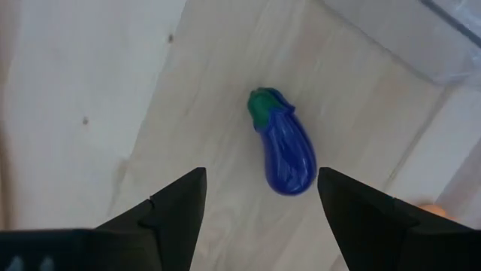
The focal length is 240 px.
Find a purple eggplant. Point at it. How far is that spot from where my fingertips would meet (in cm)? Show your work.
Where the fingertips would meet: pixel (265, 180), depth ≈ 11.0 cm
Purple eggplant: pixel (284, 150), depth ≈ 15.9 cm
Forward = object depth − fingertip depth = 15.9 − 11.0 = 4.9 cm
Right of the fingertips ≈ 1.7 cm
Down from the fingertips ≈ -1.0 cm
Straight-line distance = √(forward² + right² + down²) = √(4.9² + 1.7² + (-1.0)²) = 5.3 cm
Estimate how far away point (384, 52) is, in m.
0.167
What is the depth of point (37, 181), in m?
0.178
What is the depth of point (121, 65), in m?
0.163
